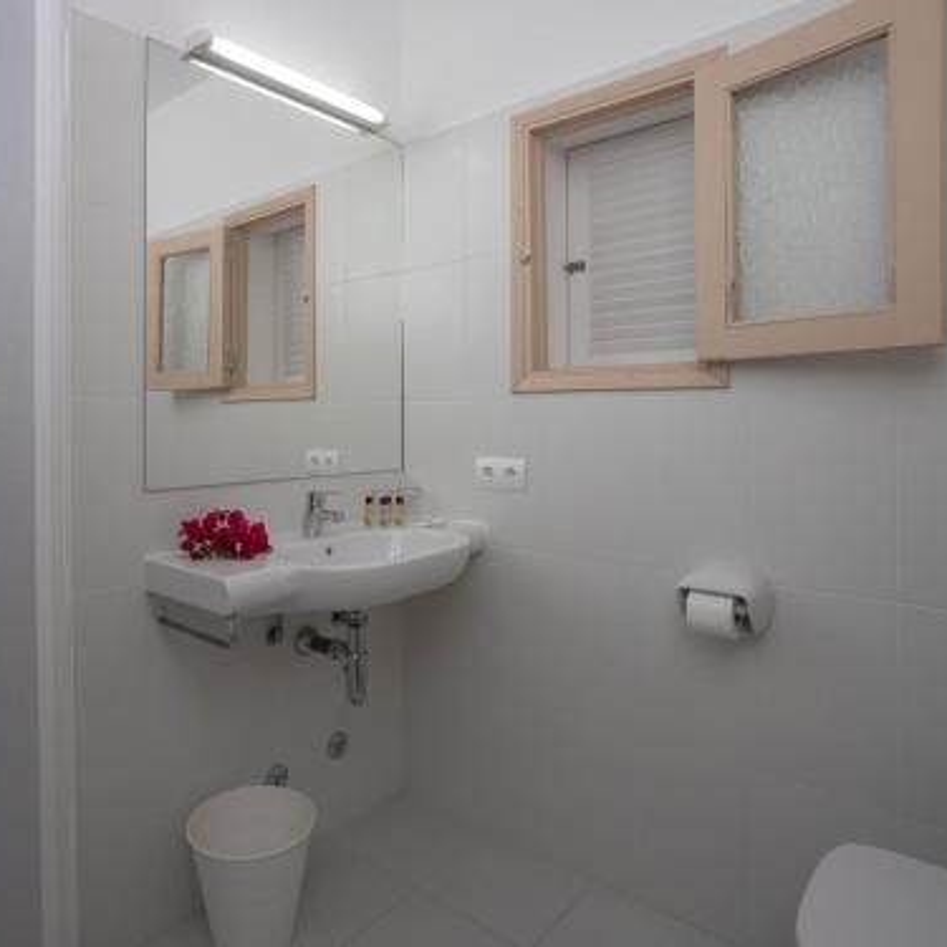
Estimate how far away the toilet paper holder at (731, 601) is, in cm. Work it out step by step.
Edge pixels: (678, 601), (774, 601)
Real size ≈ 19.8 cm
Size in the image = 774 - 678 = 96 px
Focal length ≈ 660 px
Depth = focal length * real size / size in the image = 660 * 19.8 / 96 = 136.1 cm
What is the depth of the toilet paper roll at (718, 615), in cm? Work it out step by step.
Edge pixels: (683, 613), (739, 613)
Real size ≈ 11.4 cm
Size in the image = 739 - 683 = 56 px
Depth = focal length * real size / size in the image = 660 * 11.4 / 56 = 134.4 cm
